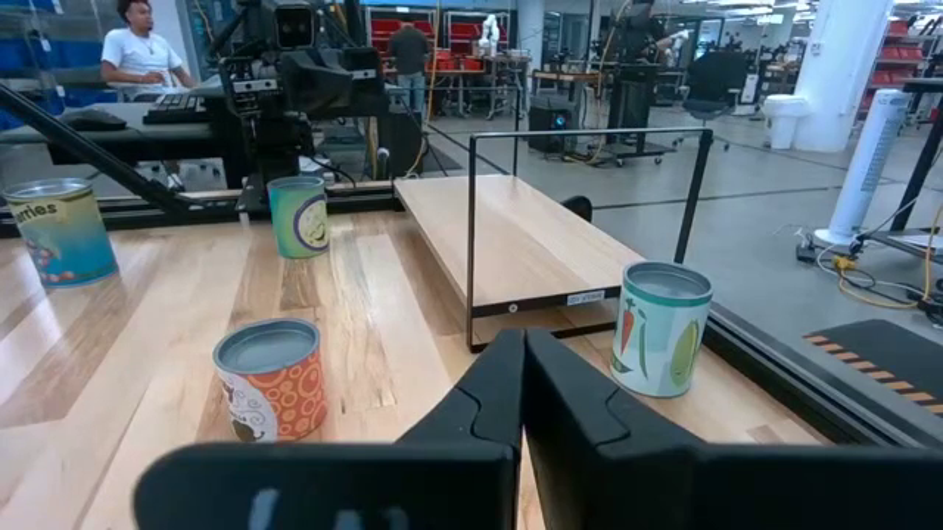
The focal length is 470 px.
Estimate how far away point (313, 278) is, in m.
0.528
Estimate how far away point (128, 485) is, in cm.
27.5
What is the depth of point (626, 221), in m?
3.228
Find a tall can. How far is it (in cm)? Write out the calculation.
Position in the image: (296, 192)
Endpoints: (295, 176), (303, 257)
Size in pixels = √((303 − 295)² + (257 − 176)²) = 81 px
Physical size ≈ 9.8 cm
Depth = focal length × physical size / size in pixels = 470 × 9.8 / 81 = 56.9 cm
